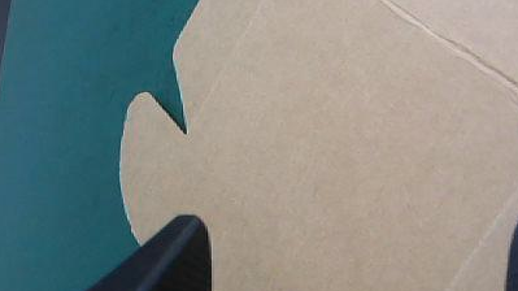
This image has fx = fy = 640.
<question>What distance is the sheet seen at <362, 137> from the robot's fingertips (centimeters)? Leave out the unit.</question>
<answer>27.6</answer>
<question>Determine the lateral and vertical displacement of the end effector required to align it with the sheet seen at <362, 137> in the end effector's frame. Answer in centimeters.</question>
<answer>right by 0.7, down by 9.4</answer>
